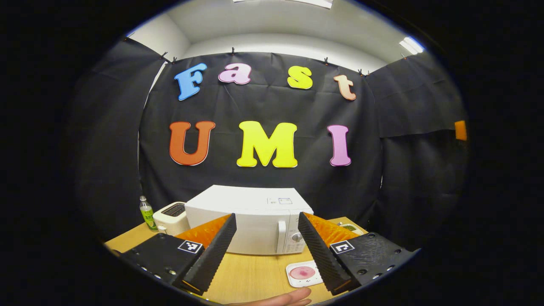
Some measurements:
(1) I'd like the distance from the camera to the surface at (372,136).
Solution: 76.0 centimetres
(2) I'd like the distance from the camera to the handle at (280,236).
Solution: 31.8 centimetres
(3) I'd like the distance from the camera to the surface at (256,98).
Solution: 75.1 centimetres
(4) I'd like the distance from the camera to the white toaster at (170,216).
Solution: 33.1 centimetres
